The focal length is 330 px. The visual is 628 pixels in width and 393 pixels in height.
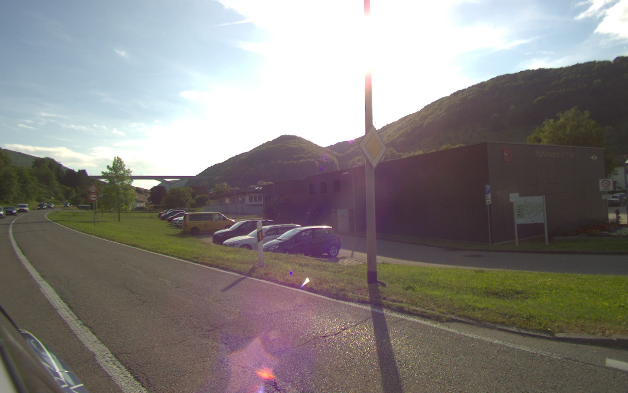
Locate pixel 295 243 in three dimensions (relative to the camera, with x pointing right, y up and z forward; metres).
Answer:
(-0.60, -2.09, 14.71)

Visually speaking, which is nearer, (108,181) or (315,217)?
(315,217)

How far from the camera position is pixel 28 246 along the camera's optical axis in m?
12.6

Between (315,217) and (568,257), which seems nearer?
(568,257)

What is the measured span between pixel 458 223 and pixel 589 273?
11.4 m

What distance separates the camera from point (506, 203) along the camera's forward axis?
18.9m

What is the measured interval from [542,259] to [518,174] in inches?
349

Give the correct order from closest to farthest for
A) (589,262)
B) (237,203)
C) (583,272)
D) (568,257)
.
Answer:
(583,272)
(589,262)
(568,257)
(237,203)

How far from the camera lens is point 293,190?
135 ft

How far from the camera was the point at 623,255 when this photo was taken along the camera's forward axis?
38.9 feet

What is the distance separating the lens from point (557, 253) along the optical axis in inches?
531

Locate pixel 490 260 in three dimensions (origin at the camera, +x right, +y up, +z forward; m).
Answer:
(7.21, -2.52, 13.01)

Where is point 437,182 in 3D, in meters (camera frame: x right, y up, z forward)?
(8.45, 0.84, 21.54)

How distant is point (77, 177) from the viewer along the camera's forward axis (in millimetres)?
24221

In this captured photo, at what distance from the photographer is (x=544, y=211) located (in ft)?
51.0

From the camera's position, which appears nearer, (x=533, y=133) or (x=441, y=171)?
(x=441, y=171)

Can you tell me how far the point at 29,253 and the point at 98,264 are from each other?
4342mm

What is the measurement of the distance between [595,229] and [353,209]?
16849mm

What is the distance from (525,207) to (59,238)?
74.5 ft

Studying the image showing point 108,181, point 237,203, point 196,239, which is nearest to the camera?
point 196,239

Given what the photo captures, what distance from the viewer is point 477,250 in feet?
52.6

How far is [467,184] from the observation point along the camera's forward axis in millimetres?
19603

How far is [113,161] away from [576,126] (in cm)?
6428
